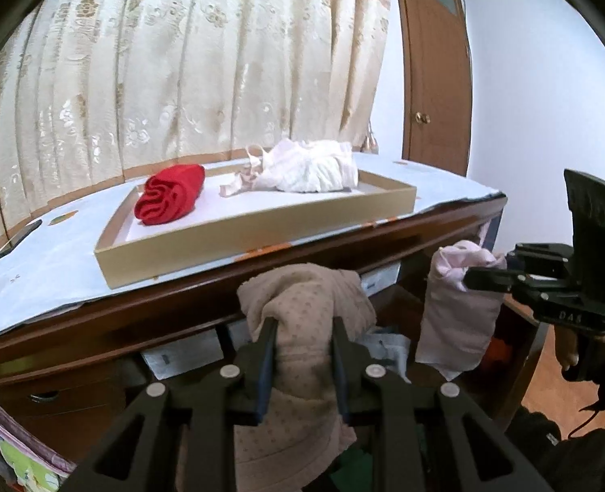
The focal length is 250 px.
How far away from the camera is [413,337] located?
0.957ft

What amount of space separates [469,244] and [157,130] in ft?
2.294

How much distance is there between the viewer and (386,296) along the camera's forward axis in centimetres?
37.2

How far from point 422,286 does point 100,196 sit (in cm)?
70.2

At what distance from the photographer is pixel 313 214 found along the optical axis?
0.193 metres

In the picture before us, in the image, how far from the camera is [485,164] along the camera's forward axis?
4.601 feet

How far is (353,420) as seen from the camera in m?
0.061

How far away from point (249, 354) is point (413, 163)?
735 millimetres

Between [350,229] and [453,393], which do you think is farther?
[350,229]

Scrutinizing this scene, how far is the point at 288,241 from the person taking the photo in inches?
7.56

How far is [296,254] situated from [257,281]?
5.5 cm

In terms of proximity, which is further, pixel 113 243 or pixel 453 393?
pixel 113 243

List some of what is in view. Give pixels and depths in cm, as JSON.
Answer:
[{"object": "counter", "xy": [230, 297], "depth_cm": 17.4}, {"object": "red roll", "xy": [169, 198], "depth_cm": 21.7}, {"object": "cardboard tray", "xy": [246, 237], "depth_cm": 17.2}]

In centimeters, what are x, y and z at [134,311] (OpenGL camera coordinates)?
(-11.3, -4.2, -13.4)

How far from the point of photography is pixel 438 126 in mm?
1159

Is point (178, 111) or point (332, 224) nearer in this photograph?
point (332, 224)

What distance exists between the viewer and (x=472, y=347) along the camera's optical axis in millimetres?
173

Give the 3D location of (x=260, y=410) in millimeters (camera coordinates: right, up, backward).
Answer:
(-14, -51, -64)
